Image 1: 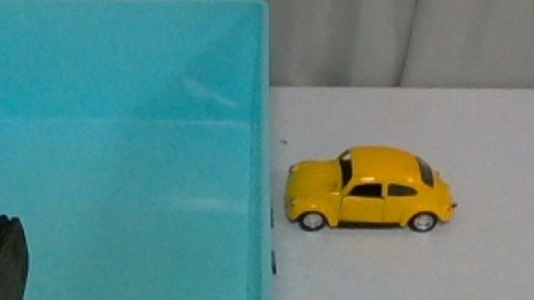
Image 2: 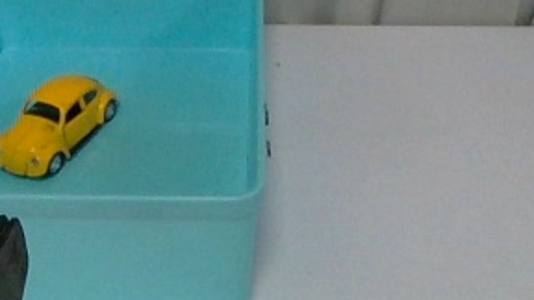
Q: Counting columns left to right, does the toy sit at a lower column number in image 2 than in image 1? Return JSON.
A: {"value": "yes"}
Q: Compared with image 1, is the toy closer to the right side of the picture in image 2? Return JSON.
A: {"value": "no"}
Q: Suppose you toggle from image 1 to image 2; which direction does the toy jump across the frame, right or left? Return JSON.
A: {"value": "left"}
